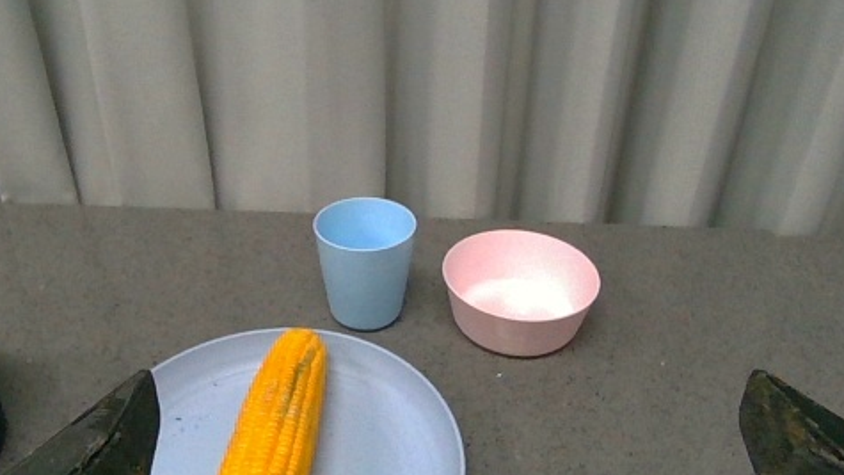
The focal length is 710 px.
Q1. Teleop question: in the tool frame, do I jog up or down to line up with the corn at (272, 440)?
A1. Move down.

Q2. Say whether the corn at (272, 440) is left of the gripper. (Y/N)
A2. Y

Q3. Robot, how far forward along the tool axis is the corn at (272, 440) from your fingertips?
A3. It's 8.0 inches.

